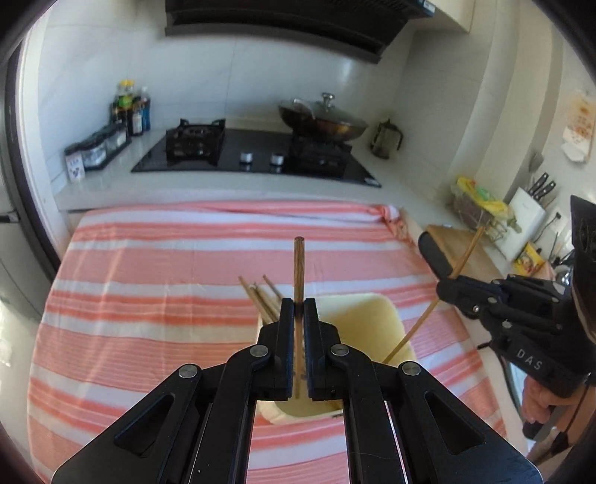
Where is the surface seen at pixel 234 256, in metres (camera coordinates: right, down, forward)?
(-0.116, 0.020, 0.428)

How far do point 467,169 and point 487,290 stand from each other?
840 mm

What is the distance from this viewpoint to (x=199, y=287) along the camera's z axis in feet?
1.176

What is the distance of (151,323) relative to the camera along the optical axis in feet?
0.939

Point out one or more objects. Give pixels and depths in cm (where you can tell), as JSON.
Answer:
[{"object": "pink-and-white striped cloth", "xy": [168, 298], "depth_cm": 32.7}, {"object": "black stove", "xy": [253, 153]}, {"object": "cream utensil holder", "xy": [369, 320], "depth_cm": 27.1}, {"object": "wooden chopstick", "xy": [299, 268]}, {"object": "lidded wok", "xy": [324, 121], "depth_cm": 59.1}]

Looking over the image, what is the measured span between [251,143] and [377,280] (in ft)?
2.038

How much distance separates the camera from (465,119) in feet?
1.798

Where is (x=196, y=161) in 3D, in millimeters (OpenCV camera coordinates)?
(-283, -240, 579)

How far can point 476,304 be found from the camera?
12.5 centimetres

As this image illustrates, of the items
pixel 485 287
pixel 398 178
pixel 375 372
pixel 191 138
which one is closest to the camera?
pixel 375 372

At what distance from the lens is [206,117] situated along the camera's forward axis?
848 mm

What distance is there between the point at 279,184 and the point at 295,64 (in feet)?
2.129

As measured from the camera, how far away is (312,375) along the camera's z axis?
68mm

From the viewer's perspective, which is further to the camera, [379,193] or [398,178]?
[398,178]

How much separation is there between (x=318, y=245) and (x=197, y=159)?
42.2cm

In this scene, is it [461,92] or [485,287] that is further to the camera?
[461,92]

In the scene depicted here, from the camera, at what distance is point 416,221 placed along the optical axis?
0.581 meters

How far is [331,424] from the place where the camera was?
0.239 metres
